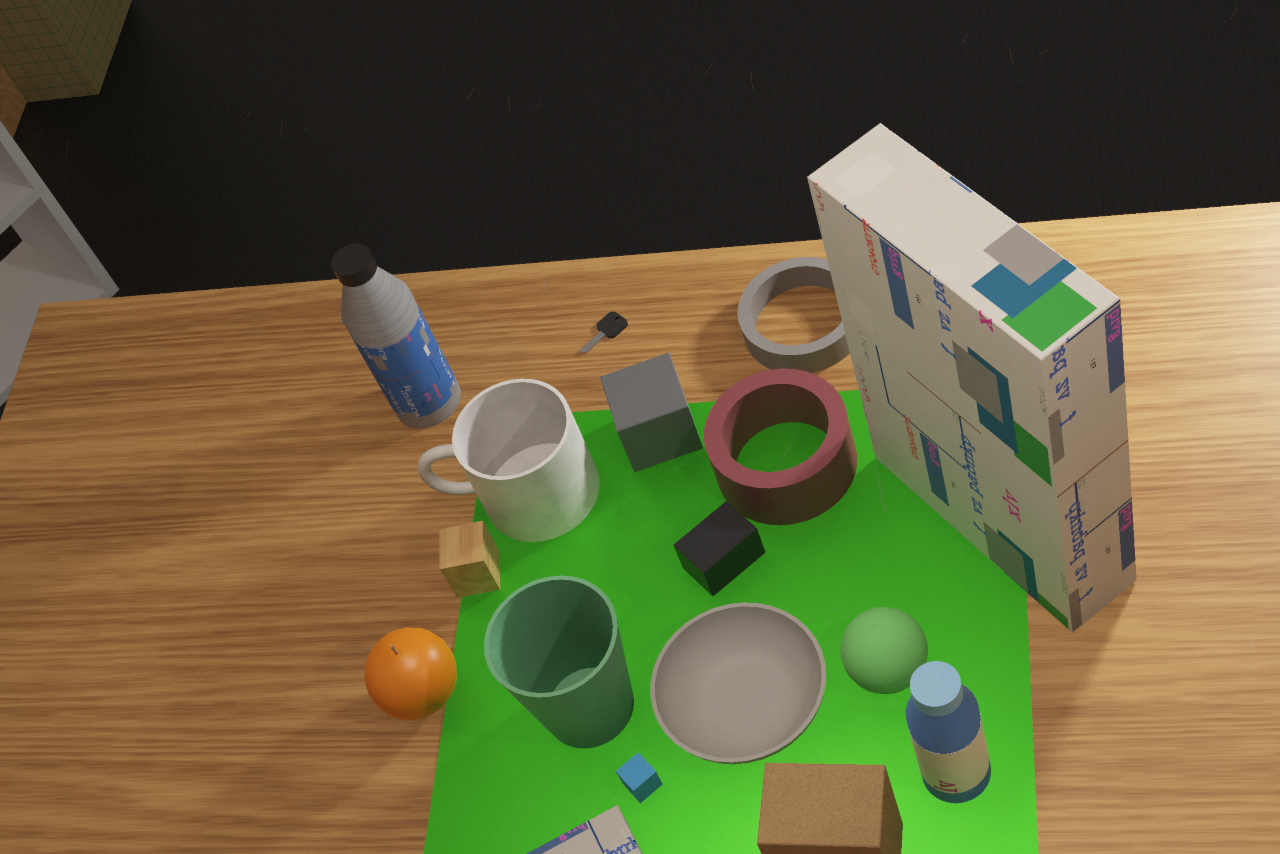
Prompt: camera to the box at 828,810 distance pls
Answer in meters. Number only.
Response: 1.14

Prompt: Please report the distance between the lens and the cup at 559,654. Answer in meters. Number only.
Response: 1.32

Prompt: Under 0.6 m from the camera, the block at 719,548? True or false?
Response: False

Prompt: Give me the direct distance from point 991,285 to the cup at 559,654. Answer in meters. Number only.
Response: 0.42

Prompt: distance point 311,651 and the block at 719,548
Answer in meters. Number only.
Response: 0.31

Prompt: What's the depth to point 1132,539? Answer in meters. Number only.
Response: 1.24

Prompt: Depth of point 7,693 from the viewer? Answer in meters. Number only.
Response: 1.44

